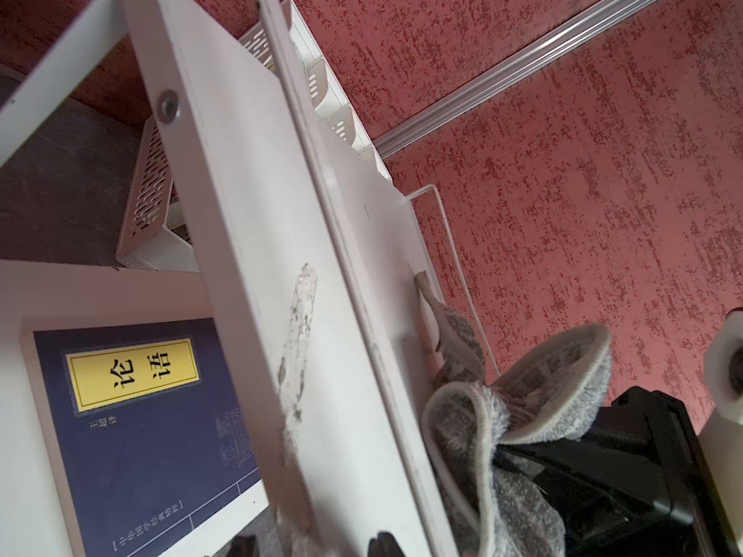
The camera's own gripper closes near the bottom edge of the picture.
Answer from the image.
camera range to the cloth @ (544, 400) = 7.0 inches
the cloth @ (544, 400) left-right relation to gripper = Right
